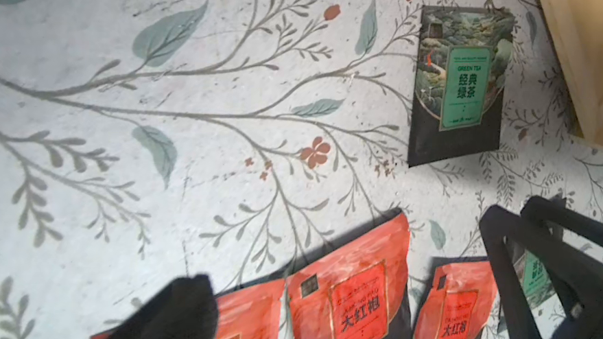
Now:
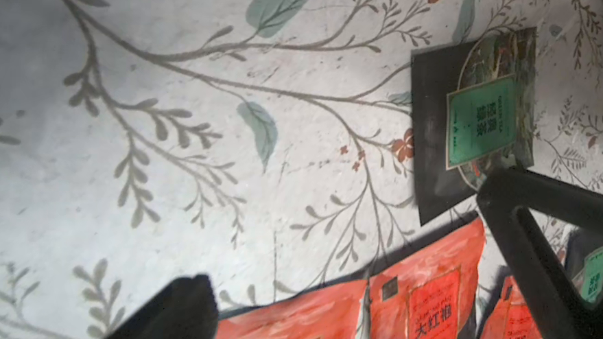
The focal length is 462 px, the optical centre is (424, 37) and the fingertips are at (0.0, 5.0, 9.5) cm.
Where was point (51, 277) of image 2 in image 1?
out of view
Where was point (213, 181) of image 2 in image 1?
[114, 200]
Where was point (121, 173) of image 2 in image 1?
[18, 199]
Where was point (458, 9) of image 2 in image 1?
[359, 23]
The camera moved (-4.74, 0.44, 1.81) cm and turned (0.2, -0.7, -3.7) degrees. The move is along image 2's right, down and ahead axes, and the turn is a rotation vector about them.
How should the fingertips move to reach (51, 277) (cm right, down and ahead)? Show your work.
Same point in image 1: out of view, so can't triangulate
Depth by eye ~ 13.4 cm
Right of the camera ~ -10.9 cm
Down from the camera ~ 6.5 cm
Offset = (right, down, depth) - fingertips = (-10.9, 6.5, 13.4) - (0.0, 5.0, 9.5) = (-10.9, 1.5, 3.9) cm
Between the fingers? no
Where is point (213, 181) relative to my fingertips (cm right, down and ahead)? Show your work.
Same point in image 1: (114, 200)
Lens distortion: small
Corrected for the turn = (114, 200) rotated by (-0.2, 0.7, 3.7) degrees = (112, 180)
Disparity in x = 112 - 213 = -101 px
Pixels from centre = 112 - 424 = -312 px
Depth = (focal length * move right - pixels from centre * move ahead) / disparity = (462 * (-4.74) - (-312) * 1.81) / (-101) = (-2189.88 - (-564.72)) / (-101) = -1625.16 / (-101) = 16.1 cm
Right of the camera ~ -7.3 cm
Down from the camera ~ 4.7 cm
Offset = (right, down, depth) - fingertips = (-7.3, 4.7, 16.1) - (0.0, 5.0, 9.5) = (-7.3, -0.3, 6.6) cm
Between the fingers? no
